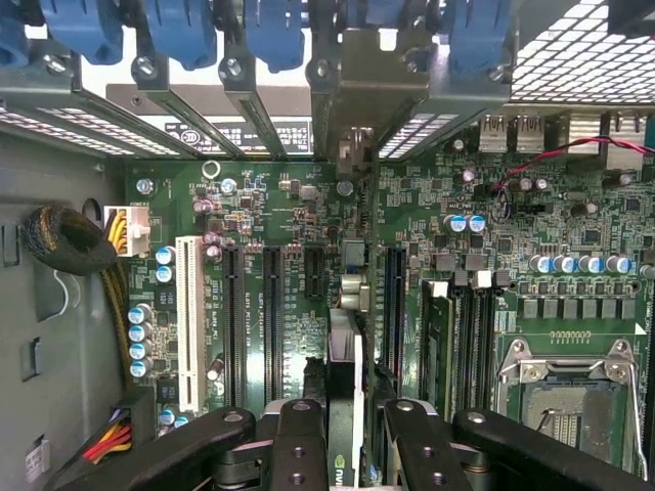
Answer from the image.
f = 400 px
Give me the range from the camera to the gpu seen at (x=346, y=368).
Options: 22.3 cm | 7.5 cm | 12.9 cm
12.9 cm

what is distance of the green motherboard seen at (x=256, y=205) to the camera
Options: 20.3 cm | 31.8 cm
20.3 cm

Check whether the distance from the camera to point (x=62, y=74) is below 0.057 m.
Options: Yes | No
No

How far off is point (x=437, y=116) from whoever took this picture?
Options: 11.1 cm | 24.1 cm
11.1 cm

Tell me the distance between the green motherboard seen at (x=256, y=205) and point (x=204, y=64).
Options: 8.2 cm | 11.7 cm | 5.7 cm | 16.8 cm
11.7 cm

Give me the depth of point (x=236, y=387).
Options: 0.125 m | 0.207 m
0.207 m

